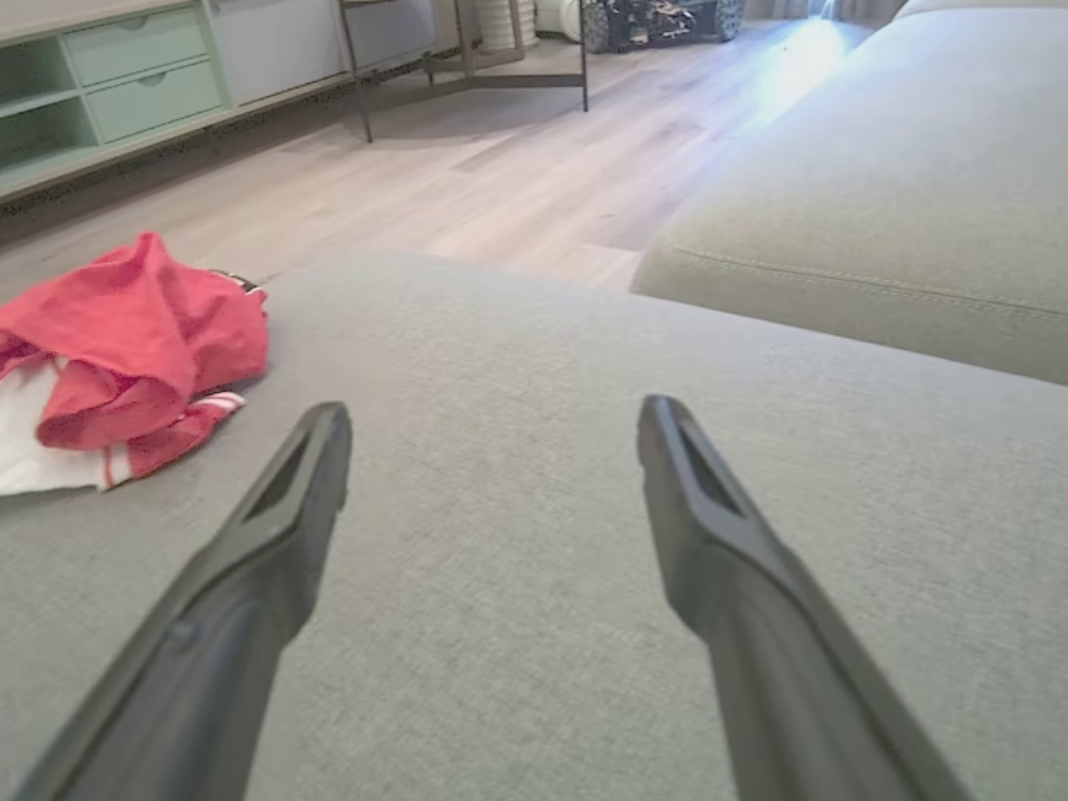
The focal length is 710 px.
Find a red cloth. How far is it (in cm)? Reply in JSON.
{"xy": [151, 324], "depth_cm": 36.4}
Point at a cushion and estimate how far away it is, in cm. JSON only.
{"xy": [1060, 200], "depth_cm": 53.0}
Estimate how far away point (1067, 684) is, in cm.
20.6
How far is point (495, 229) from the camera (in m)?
1.587
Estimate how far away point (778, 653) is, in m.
0.069
